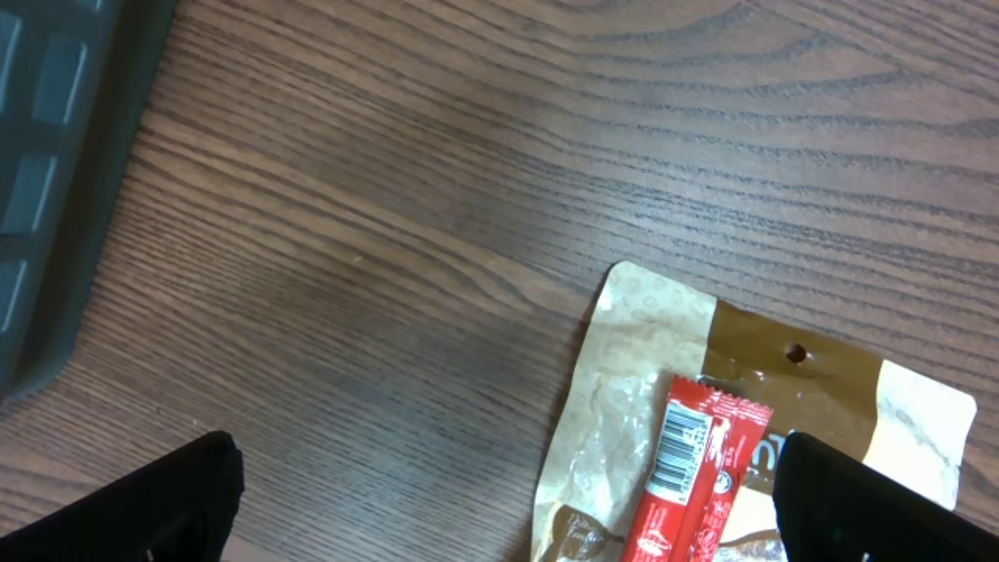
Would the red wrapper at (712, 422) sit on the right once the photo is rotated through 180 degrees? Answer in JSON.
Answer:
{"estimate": "no"}
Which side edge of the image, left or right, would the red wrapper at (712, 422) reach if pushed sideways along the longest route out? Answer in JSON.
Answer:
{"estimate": "left"}
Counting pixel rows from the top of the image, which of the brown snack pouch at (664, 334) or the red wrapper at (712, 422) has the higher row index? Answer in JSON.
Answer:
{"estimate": "the red wrapper"}
